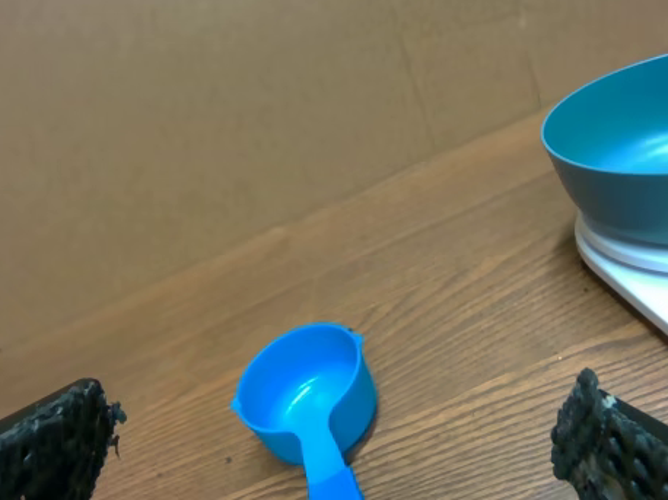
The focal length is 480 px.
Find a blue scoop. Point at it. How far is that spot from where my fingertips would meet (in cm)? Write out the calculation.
Where the fingertips would meet: at (339, 406), depth ~ 9.5 cm
Blue scoop: at (304, 404), depth ~ 33.1 cm
Forward = object depth - fingertip depth = 33.1 - 9.5 = 23.6 cm
Right of the fingertips ~ -2.7 cm
Down from the fingertips ~ 8.2 cm
Straight-line distance = sqrt(forward**2 + right**2 + down**2) = sqrt(23.6**2 + (-2.7)**2 + 8.2**2) = 25.1 cm
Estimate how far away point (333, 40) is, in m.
0.542
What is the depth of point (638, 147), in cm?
34.9
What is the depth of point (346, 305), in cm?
41.7
